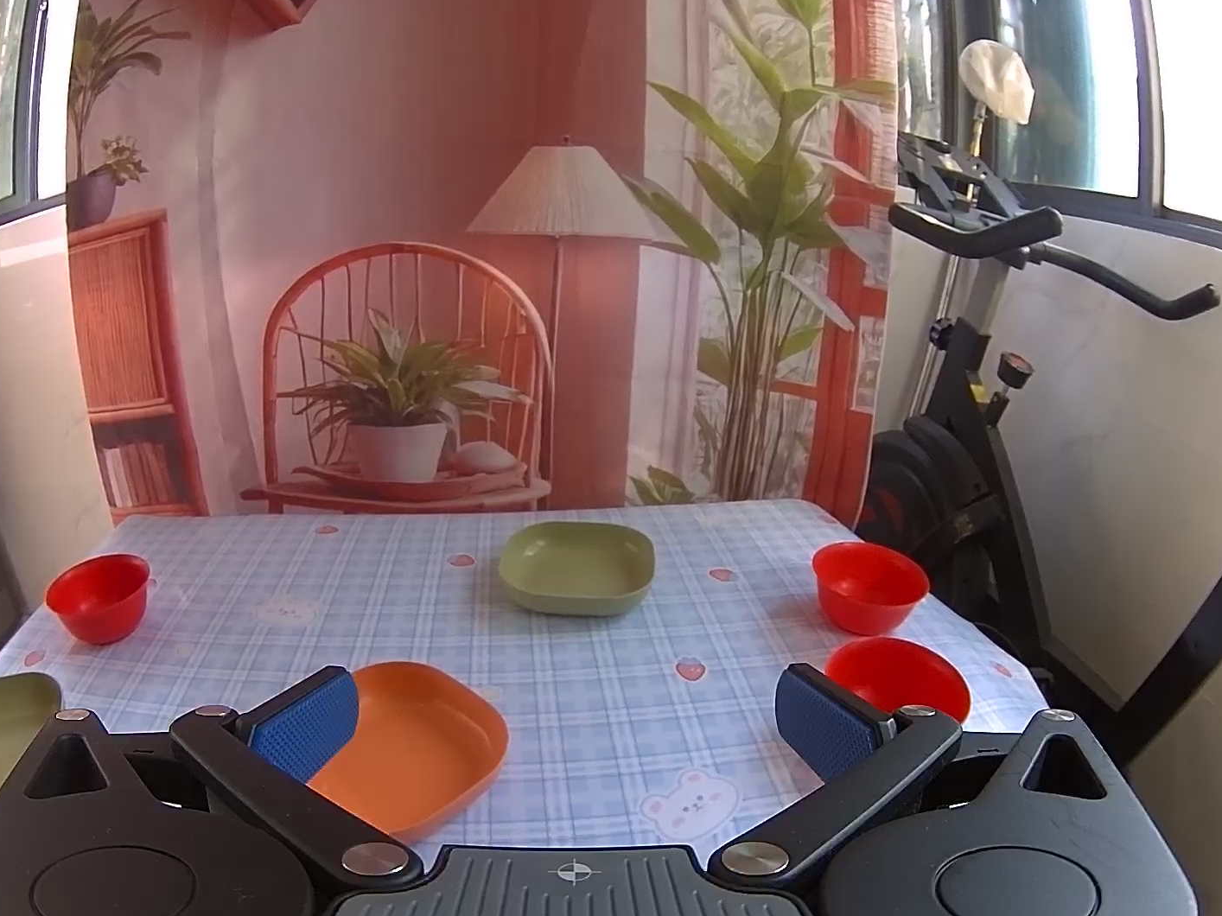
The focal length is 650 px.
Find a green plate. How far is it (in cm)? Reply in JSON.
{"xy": [555, 568], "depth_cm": 65.6}
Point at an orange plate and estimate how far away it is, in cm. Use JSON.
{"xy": [425, 751], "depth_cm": 42.3}
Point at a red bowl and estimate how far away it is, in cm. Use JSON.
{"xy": [109, 614], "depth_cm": 47.5}
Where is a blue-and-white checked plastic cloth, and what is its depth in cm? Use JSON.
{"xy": [641, 720], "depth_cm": 46.9}
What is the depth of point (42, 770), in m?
0.061
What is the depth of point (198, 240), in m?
0.731
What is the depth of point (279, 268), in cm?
76.9
